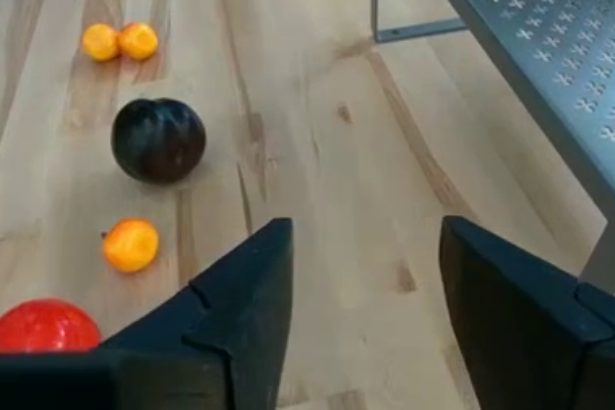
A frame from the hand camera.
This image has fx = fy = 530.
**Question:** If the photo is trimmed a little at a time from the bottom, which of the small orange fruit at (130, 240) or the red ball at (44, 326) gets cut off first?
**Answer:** the red ball

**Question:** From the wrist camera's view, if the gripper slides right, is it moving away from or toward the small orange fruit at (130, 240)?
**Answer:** away from

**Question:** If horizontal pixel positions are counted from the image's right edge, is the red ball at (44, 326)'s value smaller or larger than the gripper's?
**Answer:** larger

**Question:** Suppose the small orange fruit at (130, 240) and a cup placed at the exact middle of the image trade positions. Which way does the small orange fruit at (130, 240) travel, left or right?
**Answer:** right

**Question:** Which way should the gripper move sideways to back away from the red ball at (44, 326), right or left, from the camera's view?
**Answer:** right

